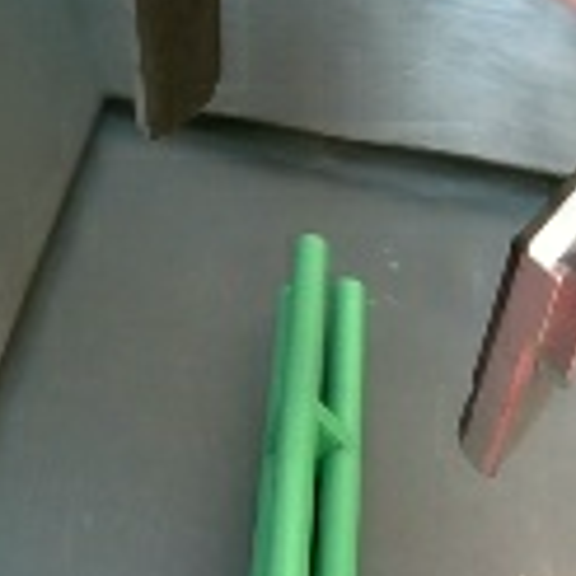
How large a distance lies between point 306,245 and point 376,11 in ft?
0.320

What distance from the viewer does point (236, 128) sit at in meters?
0.325

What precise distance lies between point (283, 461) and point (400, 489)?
5.2 centimetres

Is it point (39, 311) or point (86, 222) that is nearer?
point (39, 311)

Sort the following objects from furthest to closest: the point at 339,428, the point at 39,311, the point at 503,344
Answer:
the point at 39,311 → the point at 339,428 → the point at 503,344

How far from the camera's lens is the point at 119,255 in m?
0.286

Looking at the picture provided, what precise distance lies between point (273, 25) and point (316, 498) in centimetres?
15.6

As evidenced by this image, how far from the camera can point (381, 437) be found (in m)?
0.248

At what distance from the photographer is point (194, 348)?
0.867ft

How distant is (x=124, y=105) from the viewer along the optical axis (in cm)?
32.4

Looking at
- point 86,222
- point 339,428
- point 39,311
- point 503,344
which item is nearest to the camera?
point 503,344

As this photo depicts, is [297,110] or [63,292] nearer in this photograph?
[63,292]

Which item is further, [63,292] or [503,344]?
[63,292]

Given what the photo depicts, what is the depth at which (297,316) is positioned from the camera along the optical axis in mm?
234

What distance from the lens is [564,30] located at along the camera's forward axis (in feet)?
0.985

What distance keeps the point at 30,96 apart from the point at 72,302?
6.5 centimetres

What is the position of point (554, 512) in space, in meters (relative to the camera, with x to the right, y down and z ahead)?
(0.087, 0.055, 0.236)

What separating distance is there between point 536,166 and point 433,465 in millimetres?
113

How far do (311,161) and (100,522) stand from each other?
0.148 meters

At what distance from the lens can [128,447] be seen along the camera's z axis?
0.796 ft

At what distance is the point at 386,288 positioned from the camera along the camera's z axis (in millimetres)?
283

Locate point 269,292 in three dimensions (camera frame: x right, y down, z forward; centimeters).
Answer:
(-0.7, 0.2, 27.9)

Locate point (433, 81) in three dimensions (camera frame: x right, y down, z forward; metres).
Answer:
(0.059, -0.062, 0.305)
